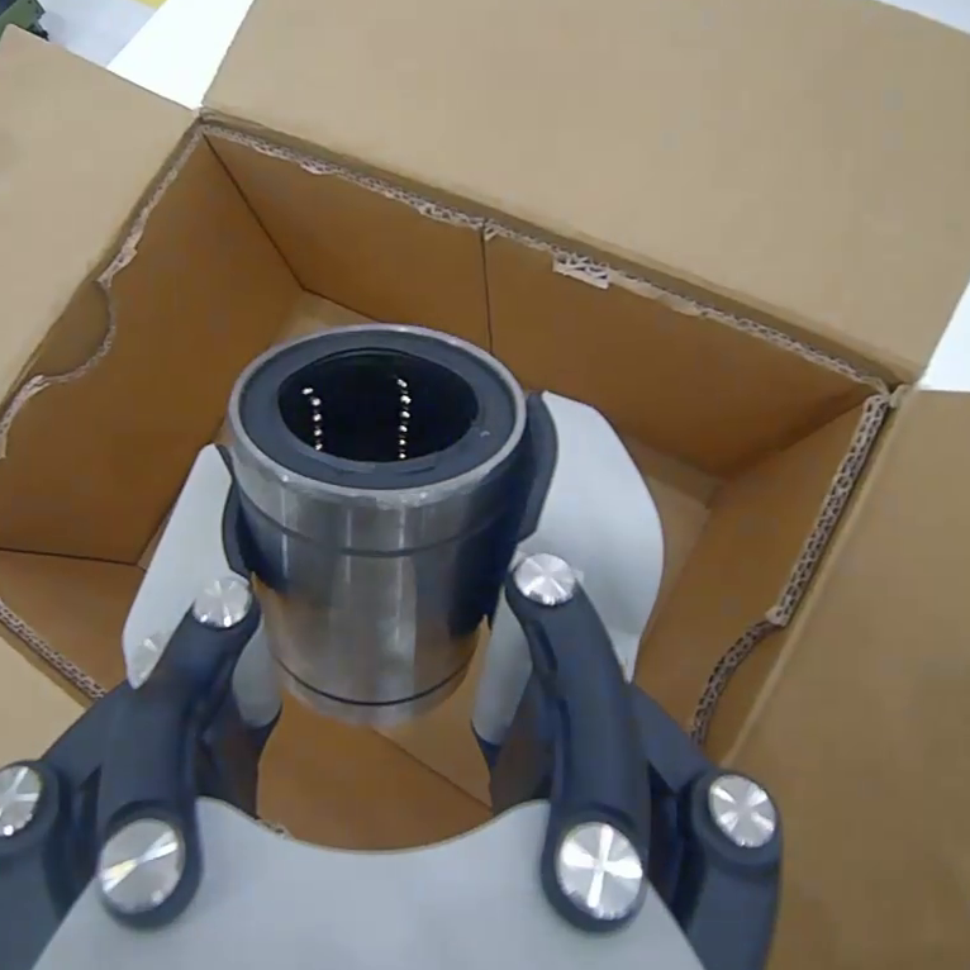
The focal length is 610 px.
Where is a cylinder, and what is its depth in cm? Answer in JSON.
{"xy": [362, 621], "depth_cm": 10.3}
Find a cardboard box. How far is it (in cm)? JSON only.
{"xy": [712, 198], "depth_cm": 20.1}
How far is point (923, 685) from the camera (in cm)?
14.3
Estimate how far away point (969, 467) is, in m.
0.16
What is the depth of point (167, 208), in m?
0.28
